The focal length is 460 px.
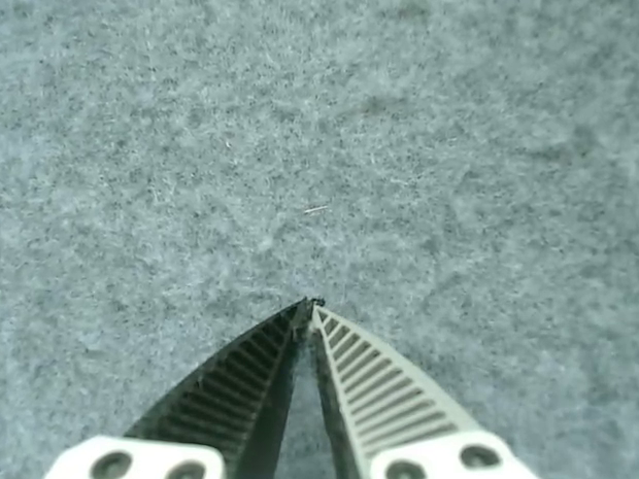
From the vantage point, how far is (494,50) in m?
0.138

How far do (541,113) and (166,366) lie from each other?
0.441ft

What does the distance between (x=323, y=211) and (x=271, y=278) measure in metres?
0.026

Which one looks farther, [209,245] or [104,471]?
[209,245]

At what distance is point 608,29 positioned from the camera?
0.133m

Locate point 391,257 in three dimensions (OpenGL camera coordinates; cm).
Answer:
(2.1, -0.5, -13.6)

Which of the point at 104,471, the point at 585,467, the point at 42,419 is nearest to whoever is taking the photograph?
the point at 104,471

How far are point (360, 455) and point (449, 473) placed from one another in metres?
0.015

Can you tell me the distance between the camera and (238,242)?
5.67 inches

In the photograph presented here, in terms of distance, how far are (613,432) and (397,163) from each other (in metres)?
0.092

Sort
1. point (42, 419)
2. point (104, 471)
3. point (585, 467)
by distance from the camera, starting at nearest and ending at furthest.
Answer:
point (104, 471) → point (585, 467) → point (42, 419)

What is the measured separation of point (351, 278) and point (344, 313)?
1.0 cm

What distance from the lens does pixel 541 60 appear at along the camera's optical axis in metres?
0.135

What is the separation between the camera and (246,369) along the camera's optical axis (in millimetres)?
102

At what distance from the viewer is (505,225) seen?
5.20 inches

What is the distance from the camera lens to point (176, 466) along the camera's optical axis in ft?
0.238

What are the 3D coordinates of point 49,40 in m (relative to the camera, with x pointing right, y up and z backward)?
(-0.095, 0.070, -0.165)

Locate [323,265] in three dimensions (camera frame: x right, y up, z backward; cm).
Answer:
(0.1, -0.8, -13.9)

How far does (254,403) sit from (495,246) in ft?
0.263

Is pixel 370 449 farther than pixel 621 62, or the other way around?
pixel 621 62

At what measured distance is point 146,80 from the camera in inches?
6.17

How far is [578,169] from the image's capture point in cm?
13.0

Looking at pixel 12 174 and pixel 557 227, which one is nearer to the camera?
pixel 557 227
